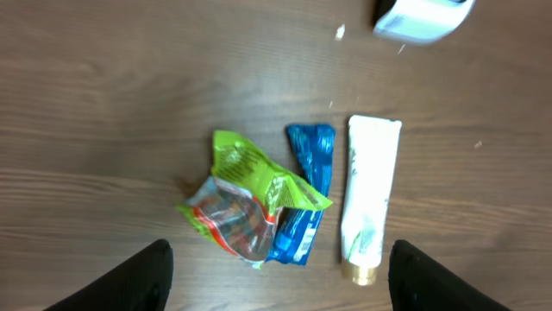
Give me the range from the camera to pixel (143,176). In inches, please. Reply in plain English. It's 12.9 inches away.
Give me the range from the camera to pixel (276,238). In inches, please. Reply in plain English. It's 13.6 inches away.
Give me the range from the camera to pixel (465,264). In inches, please. Reply in plain English. It's 17.5 inches away.
Give me the range from the camera to pixel (402,58). In inches, please. Reply in plain English. It's 14.7 inches away.
Give me the range from the camera to pixel (498,120). In inches, please. Reply in plain English. It's 16.5 inches away.
Give me the range from the camera to pixel (266,207). In inches, please. Reply in plain English. It's 11.8 inches away.
From this vantage point, how far off is pixel (232,211), in inches? Reply in plain English. Pixel (232,211) sits about 13.2 inches away.
